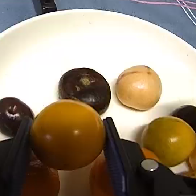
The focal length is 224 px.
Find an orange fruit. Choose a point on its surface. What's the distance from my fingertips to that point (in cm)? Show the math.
Where the fingertips would meet: at (65, 123), depth ~ 13.1 cm
Orange fruit: at (68, 135), depth ~ 9.3 cm
Ahead = object depth - fingertip depth = 9.3 - 13.1 = -3.8 cm
Right of the fingertips ~ 0.1 cm
Down from the fingertips ~ -0.4 cm
Distance = sqrt(ahead**2 + right**2 + down**2) = sqrt((-3.8)**2 + 0.1**2 + (-0.4)**2) = 3.8 cm
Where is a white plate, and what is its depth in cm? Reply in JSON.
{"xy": [66, 41], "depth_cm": 21.0}
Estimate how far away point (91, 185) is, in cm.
12.1
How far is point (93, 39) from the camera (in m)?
0.218
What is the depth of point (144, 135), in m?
0.148
